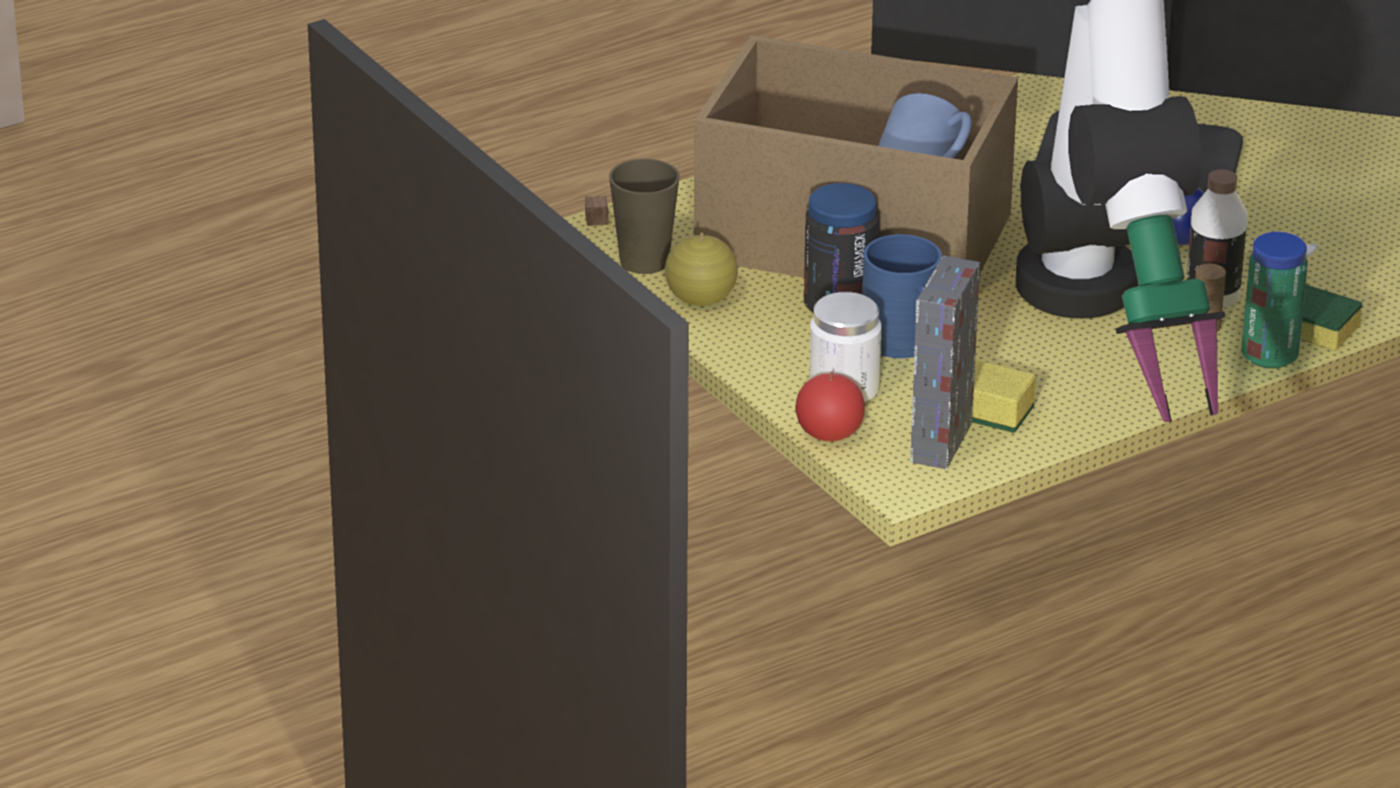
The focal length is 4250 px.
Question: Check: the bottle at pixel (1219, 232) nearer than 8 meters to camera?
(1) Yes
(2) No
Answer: 1

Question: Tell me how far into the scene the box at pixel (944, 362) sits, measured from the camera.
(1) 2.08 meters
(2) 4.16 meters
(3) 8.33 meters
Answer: 2

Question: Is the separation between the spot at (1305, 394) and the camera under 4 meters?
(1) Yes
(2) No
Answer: 2

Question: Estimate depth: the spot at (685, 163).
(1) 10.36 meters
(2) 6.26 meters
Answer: 2

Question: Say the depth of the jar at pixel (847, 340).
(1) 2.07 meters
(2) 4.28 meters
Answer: 2

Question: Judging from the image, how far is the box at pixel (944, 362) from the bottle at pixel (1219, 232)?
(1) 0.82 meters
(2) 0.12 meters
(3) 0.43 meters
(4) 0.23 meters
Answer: 3

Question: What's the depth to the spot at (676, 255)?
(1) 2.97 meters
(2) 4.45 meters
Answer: 2

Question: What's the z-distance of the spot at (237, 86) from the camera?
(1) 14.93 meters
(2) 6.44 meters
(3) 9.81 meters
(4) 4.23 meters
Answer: 2

